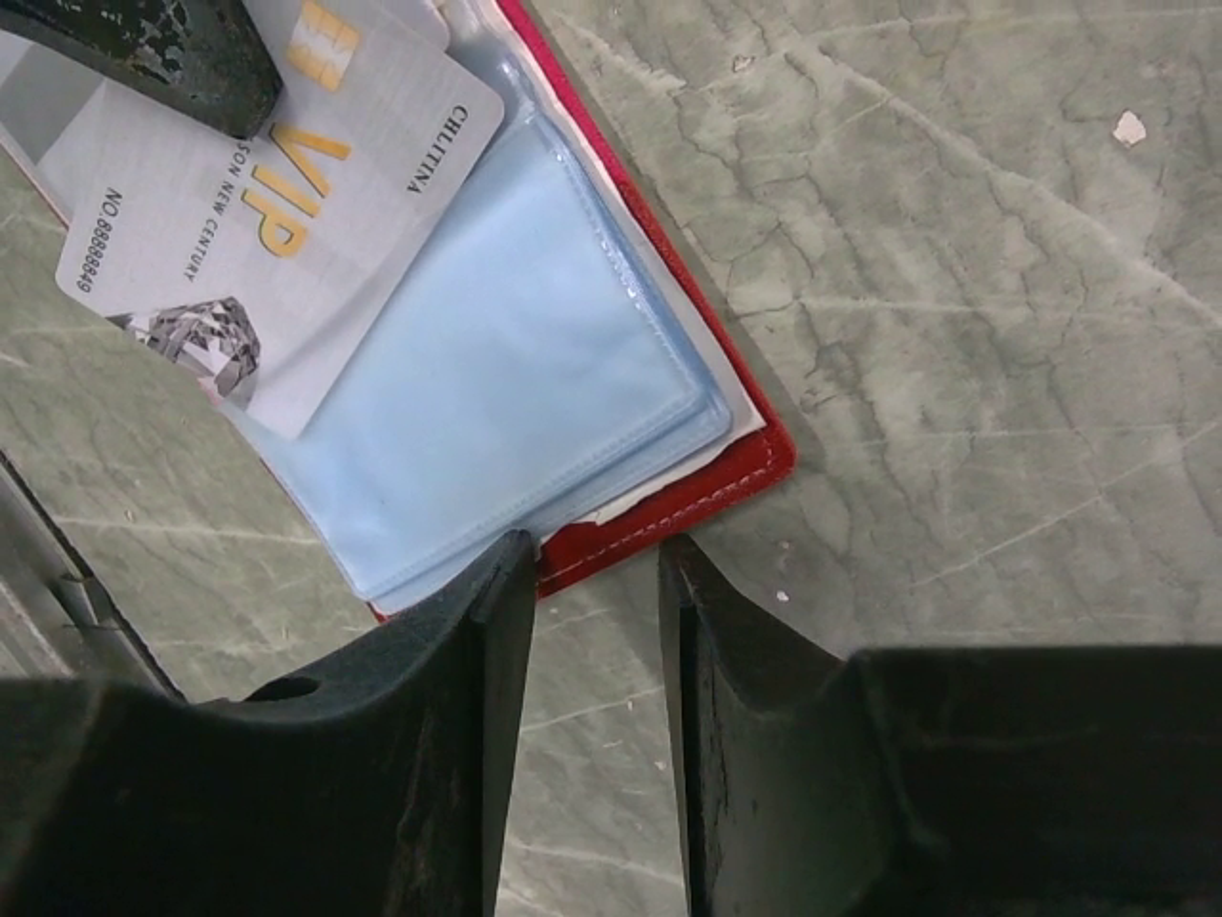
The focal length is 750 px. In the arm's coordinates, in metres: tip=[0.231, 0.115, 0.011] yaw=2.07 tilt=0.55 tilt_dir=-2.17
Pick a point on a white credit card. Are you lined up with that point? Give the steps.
White credit card: at (249, 258)
Spot straight below the gripper: (609, 537)
Error right in the picture ≈ -0.068 m
Error up in the picture ≈ 0.052 m
Picture right, in the arm's axes = (cos(yaw), sin(yaw)) = (cos(2.07), sin(2.07)) = (-0.479, 0.878)
Picture up, in the arm's axes = (-sin(yaw), cos(yaw)) = (-0.878, -0.479)
Move = error right × picture right + error up × picture up = -0.068 × (-0.479, 0.878) + 0.052 × (-0.878, -0.479) = (-0.013, -0.085) m
Goal = tip + move = (0.231, 0.115) + (-0.013, -0.085) = (0.218, 0.030) m
Length of the move = √((-0.013)² + (-0.085)²) = 0.086 m
Lined up (within 0.02 m)? 0.086 ≥ 0.02, so no
